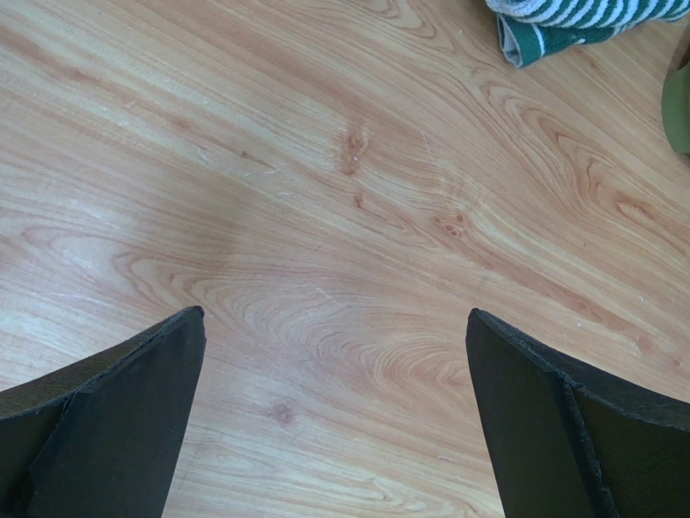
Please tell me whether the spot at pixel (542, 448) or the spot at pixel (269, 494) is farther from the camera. The spot at pixel (269, 494)
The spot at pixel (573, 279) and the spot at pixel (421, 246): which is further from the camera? The spot at pixel (573, 279)
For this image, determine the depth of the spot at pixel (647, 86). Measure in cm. 39.5 cm
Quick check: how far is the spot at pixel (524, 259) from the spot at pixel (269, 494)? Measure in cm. 24.4 cm
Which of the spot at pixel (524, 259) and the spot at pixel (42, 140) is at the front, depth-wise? The spot at pixel (42, 140)
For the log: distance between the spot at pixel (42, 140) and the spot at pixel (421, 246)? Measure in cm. 22.9 cm
